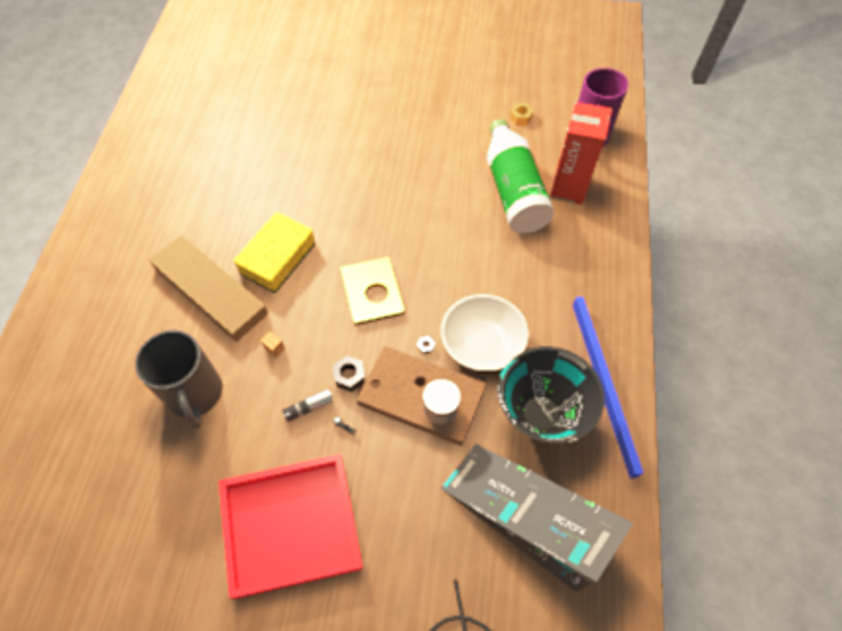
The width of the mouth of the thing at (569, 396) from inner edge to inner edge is 11.7cm.
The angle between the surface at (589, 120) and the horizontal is 0°.
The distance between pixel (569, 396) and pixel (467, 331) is 16.4cm.
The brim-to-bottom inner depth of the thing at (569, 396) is 6.5cm.
